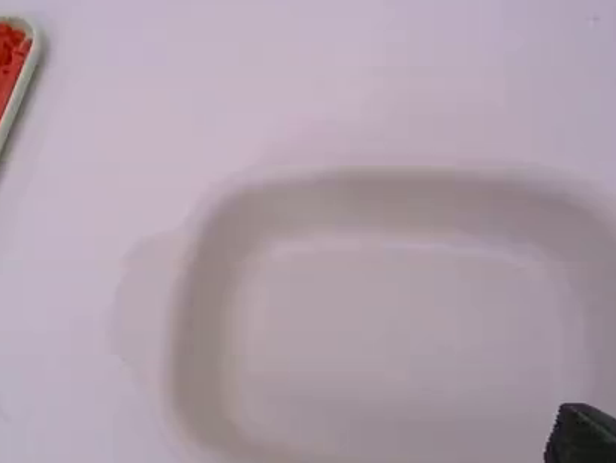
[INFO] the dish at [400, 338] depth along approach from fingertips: 5.7 in
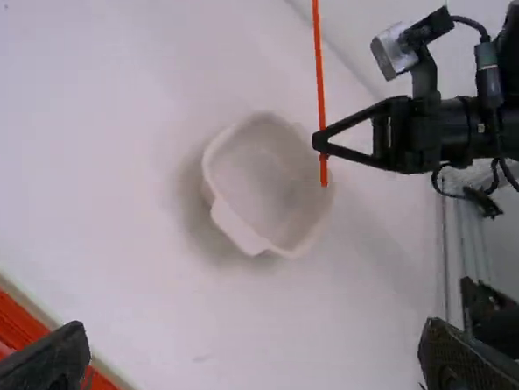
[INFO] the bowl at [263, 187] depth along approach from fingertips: 12.4 in
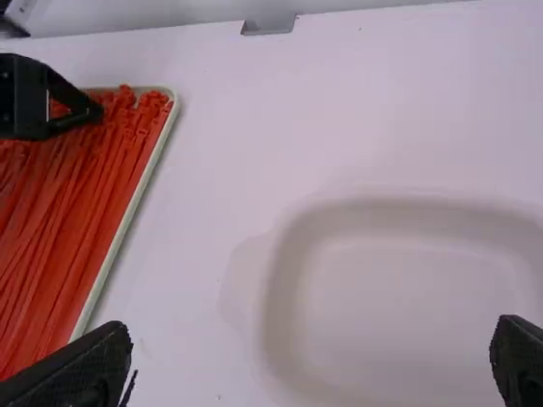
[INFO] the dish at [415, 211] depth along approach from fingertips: 6.4 in
